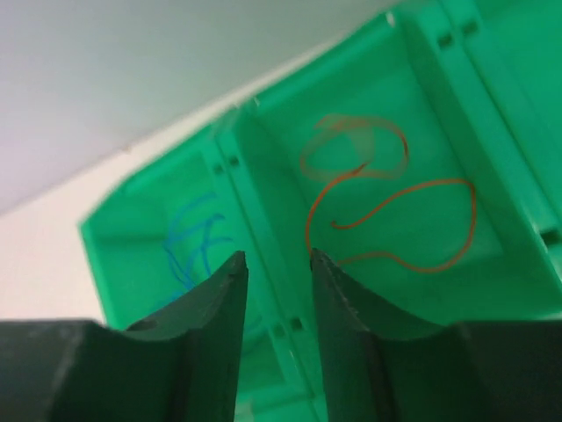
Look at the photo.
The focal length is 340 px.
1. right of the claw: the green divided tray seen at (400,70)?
Yes.
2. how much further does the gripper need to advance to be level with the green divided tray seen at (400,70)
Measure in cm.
12.9 cm.
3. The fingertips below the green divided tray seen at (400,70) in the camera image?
Yes.
